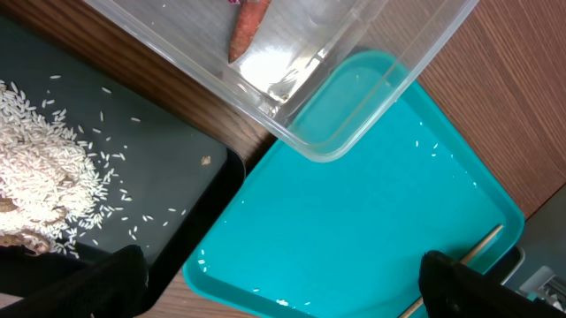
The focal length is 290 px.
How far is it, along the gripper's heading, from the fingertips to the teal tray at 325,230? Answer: 19.0 cm
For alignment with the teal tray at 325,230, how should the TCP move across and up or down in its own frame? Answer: right by 4.7 cm / down by 14.7 cm
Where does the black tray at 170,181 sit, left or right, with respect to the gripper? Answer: left
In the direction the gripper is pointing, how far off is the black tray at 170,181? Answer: 15.0 cm
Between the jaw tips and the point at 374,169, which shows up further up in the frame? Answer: the point at 374,169
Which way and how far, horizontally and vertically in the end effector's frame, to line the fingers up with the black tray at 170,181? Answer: left by 10.1 cm / down by 5.7 cm
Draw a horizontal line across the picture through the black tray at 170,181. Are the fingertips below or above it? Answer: below
